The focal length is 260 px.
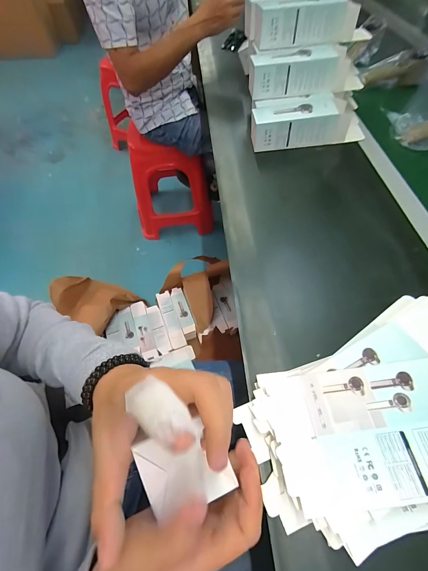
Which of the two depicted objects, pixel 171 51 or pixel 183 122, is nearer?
pixel 171 51

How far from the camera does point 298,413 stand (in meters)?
0.266

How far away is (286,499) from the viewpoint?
25.4 cm

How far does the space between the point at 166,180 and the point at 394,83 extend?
1132 mm

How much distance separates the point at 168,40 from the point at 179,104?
9.02 inches

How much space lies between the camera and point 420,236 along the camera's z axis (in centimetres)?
41.4

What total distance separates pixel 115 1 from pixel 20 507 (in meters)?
1.001

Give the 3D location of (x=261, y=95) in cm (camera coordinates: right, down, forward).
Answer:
(9.8, -39.6, 54.6)

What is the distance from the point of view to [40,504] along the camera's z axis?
21.4cm

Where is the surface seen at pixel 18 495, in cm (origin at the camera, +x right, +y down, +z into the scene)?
(-14.5, 15.6, 19.5)

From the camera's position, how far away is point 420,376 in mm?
276

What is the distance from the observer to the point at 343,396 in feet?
0.885

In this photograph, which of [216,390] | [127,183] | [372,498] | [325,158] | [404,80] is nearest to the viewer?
[216,390]

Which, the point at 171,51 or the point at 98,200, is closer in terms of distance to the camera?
the point at 171,51

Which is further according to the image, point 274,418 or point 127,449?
point 274,418

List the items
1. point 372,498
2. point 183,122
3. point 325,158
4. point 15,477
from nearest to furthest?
point 15,477
point 372,498
point 325,158
point 183,122

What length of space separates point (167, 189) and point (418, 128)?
130.0 cm

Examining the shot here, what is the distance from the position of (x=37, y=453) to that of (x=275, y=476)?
222 mm

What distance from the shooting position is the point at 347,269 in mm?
427

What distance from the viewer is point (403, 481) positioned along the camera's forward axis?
23.3cm

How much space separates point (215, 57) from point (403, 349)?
1.044 m

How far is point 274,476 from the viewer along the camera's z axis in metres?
0.266

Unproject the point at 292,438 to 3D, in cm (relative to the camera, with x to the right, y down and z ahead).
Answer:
(7.6, 14.9, 25.6)
